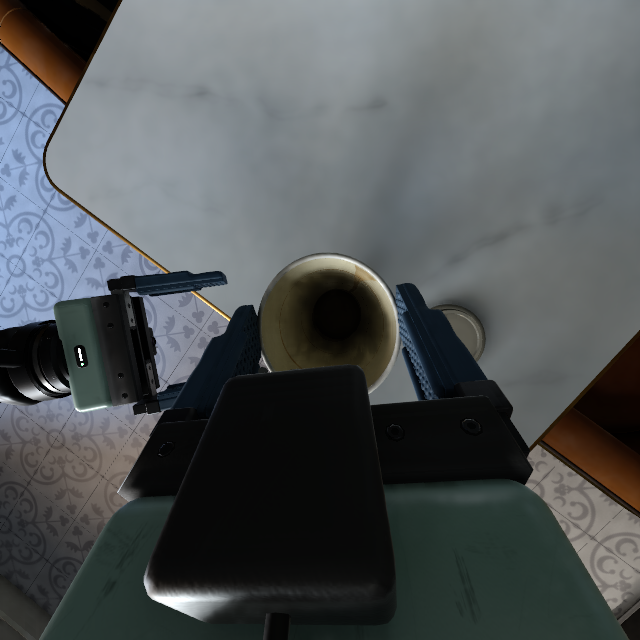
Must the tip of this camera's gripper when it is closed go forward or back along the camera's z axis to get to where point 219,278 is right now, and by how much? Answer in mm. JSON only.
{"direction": "forward", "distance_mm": 88}

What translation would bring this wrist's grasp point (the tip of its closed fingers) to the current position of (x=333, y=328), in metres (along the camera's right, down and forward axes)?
(0.012, 0.013, 0.144)

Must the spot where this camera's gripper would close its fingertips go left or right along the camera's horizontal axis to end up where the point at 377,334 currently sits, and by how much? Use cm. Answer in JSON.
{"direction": "right", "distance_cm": 4.1}

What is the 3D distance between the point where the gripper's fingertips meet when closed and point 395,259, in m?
0.222

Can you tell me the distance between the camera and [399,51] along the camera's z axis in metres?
0.323

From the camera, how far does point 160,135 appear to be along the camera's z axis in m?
0.363

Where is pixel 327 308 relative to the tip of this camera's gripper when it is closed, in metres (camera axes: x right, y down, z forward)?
(0.005, -0.010, 0.143)

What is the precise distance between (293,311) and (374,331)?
0.228 ft

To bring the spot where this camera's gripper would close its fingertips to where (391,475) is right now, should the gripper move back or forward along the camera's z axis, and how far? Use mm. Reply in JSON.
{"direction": "back", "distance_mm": 102}

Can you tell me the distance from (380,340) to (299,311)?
0.280ft

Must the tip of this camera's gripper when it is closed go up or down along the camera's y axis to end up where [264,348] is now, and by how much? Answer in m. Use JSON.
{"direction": "down", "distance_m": 0.021}

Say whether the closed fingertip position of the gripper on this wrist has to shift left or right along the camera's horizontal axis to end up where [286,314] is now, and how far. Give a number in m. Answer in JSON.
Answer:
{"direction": "left", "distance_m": 0.030}

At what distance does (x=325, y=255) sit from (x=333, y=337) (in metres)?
0.164

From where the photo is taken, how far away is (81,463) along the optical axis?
1.304m

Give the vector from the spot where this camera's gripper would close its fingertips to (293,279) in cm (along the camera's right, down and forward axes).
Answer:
(-2.1, -2.4, 1.8)

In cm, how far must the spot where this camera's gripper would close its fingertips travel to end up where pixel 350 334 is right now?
14.7

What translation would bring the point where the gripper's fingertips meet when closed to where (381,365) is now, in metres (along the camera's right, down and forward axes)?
(0.035, 0.032, 0.005)

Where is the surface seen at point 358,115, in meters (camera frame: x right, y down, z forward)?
(0.049, -0.260, 0.334)

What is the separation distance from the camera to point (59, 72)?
16.67 inches

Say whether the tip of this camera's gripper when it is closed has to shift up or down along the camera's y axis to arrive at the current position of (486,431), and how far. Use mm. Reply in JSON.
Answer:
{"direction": "down", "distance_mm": 29}
